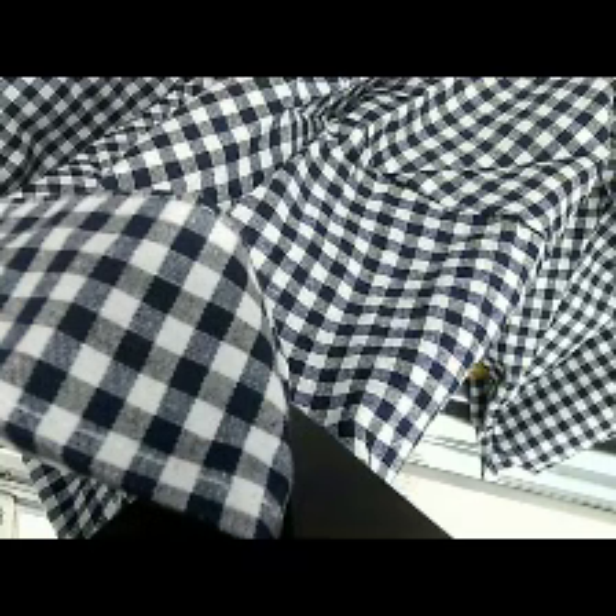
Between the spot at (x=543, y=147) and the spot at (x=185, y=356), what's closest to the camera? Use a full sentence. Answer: Between the spot at (x=543, y=147) and the spot at (x=185, y=356), the one closer to the camera is the spot at (x=185, y=356).
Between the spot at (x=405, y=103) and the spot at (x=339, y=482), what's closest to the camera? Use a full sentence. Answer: Between the spot at (x=405, y=103) and the spot at (x=339, y=482), the one closer to the camera is the spot at (x=339, y=482).
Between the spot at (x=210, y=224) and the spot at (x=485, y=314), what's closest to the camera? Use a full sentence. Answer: Between the spot at (x=210, y=224) and the spot at (x=485, y=314), the one closer to the camera is the spot at (x=210, y=224).
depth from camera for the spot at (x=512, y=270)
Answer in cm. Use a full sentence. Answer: The z-distance from the camera to the spot at (x=512, y=270) is 23.7cm.
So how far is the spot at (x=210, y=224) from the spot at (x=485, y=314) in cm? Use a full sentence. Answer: As the crow flies, the spot at (x=210, y=224) to the spot at (x=485, y=314) is 15.6cm.
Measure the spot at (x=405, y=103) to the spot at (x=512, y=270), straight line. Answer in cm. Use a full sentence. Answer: The Euclidean distance from the spot at (x=405, y=103) to the spot at (x=512, y=270) measures 9.3cm.
